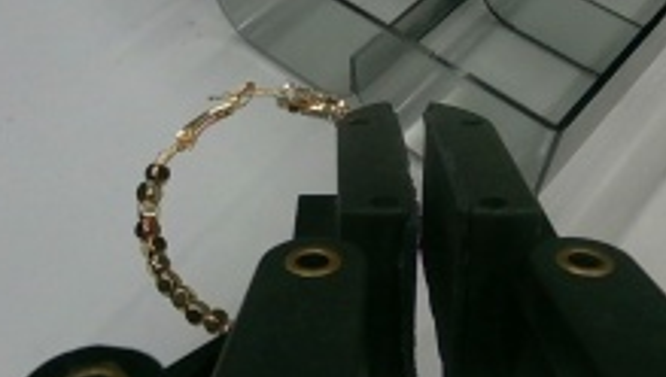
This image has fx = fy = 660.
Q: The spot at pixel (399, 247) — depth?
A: Around 8.3 centimetres
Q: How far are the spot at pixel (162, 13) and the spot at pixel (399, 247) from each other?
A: Around 18.3 centimetres
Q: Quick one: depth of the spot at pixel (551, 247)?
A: Around 7.6 centimetres
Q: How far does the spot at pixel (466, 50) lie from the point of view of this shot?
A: Around 21.3 centimetres
